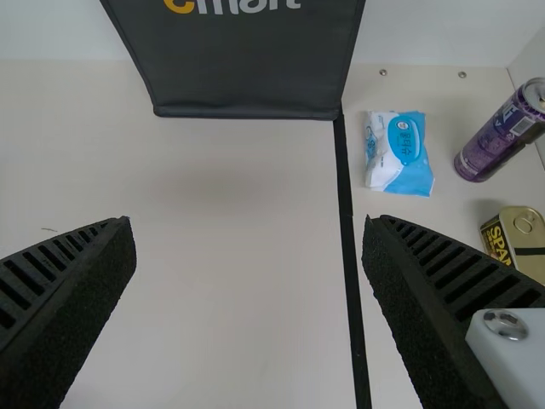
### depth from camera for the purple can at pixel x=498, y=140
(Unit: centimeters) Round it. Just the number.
42

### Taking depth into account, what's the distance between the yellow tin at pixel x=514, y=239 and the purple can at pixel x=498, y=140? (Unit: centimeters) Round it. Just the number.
13

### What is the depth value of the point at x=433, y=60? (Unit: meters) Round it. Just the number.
0.59

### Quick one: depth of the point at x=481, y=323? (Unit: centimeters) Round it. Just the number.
6

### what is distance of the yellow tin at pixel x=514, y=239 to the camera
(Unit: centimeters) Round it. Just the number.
41

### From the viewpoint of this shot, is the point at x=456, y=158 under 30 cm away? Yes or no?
No

